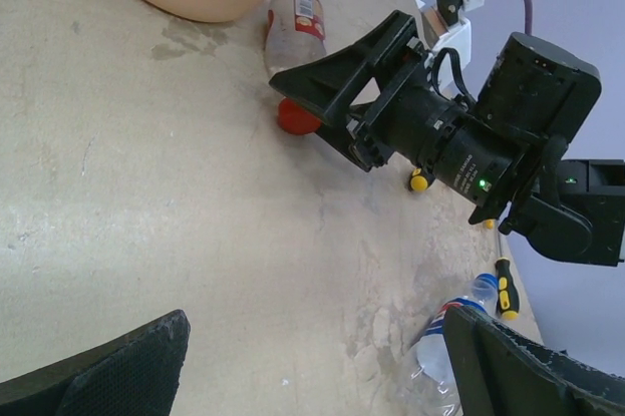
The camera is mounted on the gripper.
**Question:** Seen from the camera, in which direction would pushing the bottle at pixel [426, 391] sideways never bring it nearer to the red cap at pixel [297, 122]: right or left?
**Answer:** Right

**Question:** If this photo were flipped top-to-bottom, would the bottle at pixel [426, 391] appear to the left or right of the red cap at pixel [297, 122]?
**Answer:** Right

**Question:** Cropping slivers off the image's upper edge, which object is lost sooner, the red cap at pixel [297, 122] or the bottle at pixel [426, 391]?
**Answer:** The red cap

